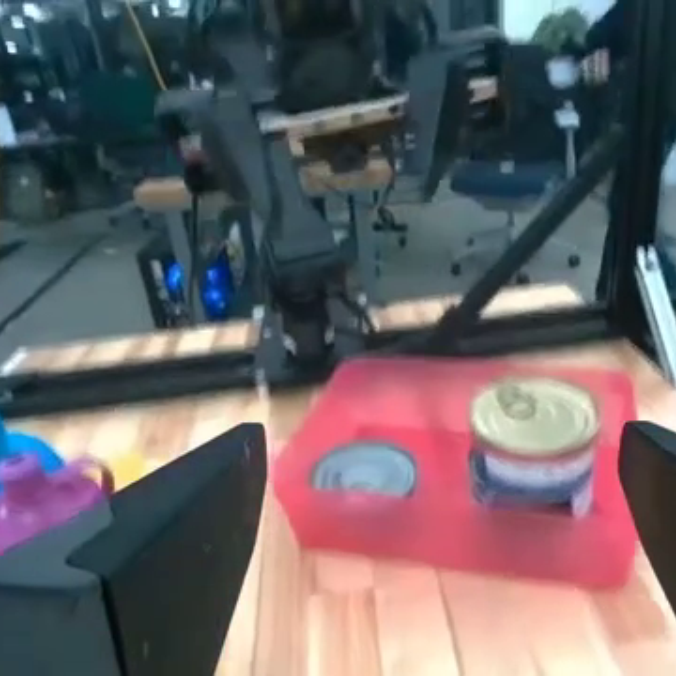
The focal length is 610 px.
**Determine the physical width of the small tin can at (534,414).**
7.2 cm

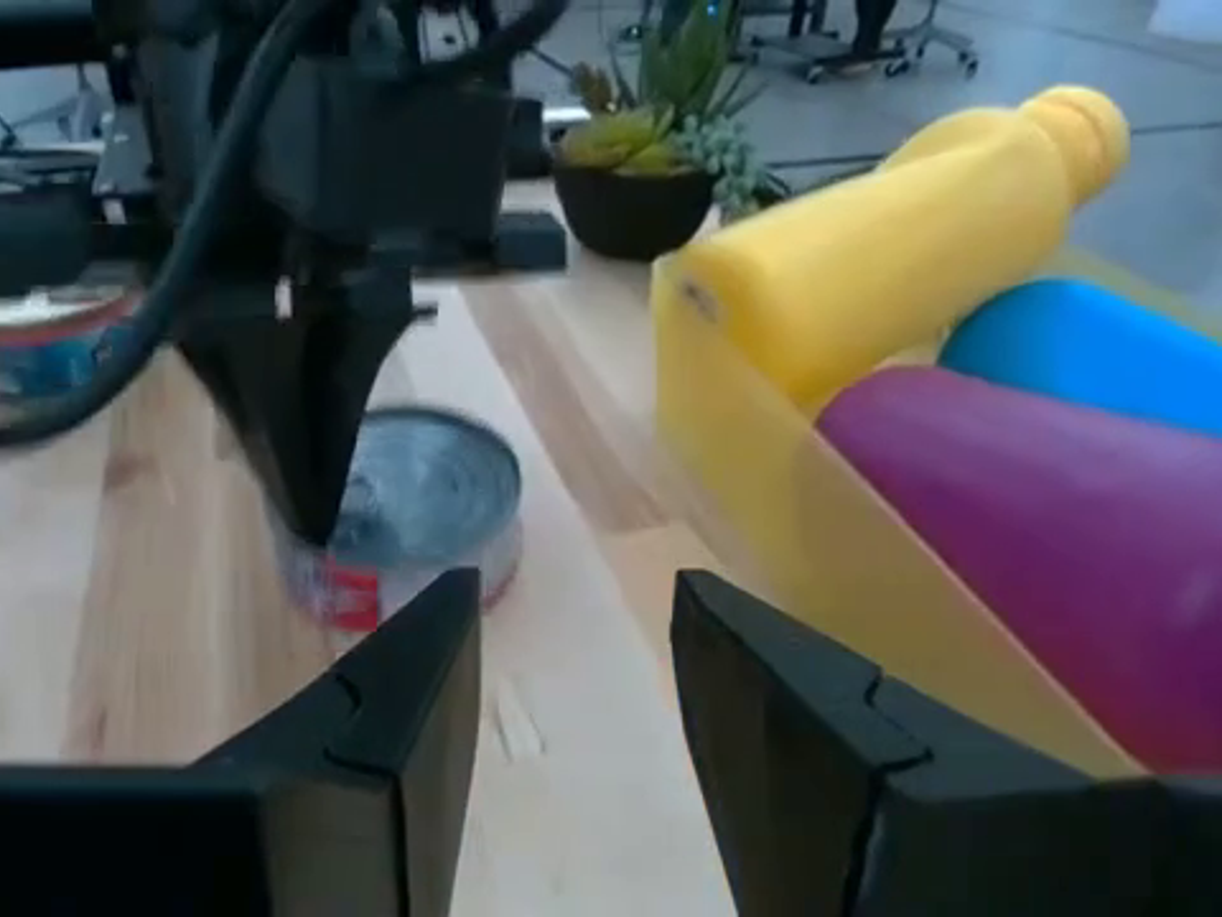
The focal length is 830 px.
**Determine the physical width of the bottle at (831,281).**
6.3 cm

